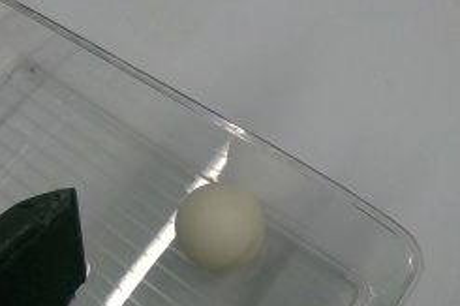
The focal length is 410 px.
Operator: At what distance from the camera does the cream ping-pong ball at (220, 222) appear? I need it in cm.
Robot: It's about 17.7 centimeters away.
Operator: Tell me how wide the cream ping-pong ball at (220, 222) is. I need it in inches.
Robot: Approximately 1.6 inches.
